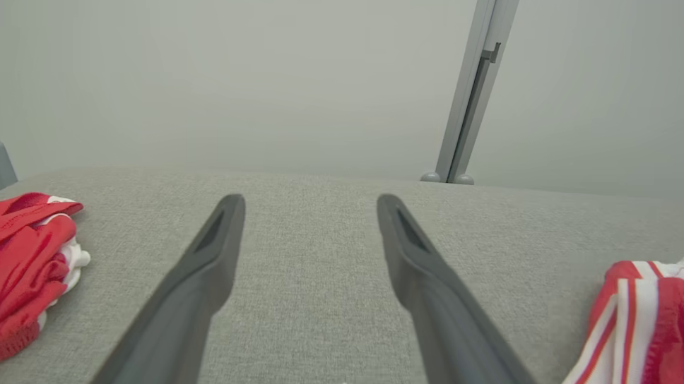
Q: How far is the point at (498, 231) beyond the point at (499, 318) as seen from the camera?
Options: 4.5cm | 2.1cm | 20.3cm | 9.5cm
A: 9.5cm
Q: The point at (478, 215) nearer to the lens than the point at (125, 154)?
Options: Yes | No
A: Yes
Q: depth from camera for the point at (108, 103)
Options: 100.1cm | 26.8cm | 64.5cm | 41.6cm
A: 64.5cm
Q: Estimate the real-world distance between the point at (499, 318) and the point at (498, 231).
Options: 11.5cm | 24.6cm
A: 11.5cm
